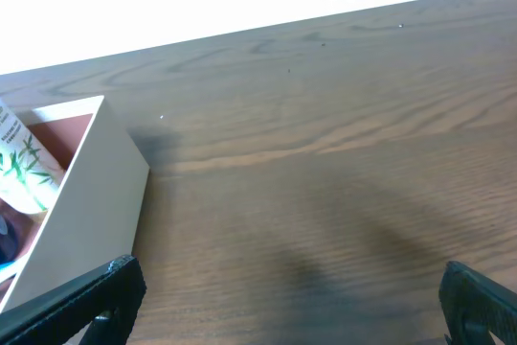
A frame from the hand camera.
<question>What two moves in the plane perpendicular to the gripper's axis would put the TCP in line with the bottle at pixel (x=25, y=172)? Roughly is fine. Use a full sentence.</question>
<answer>To line the gripper up with the bottle at pixel (x=25, y=172) in its own frame, it should move 21 cm to the left and 3 cm down.</answer>
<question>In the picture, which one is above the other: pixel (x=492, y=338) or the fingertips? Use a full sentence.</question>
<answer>The fingertips appear above pixel (x=492, y=338) in the picture.</answer>
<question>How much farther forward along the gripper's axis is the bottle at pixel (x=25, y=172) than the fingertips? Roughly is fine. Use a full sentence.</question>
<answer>Along where the gripper points, the separation between its tips and the bottle at pixel (x=25, y=172) is 15 cm.</answer>
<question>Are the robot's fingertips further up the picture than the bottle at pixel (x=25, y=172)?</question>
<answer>No.</answer>
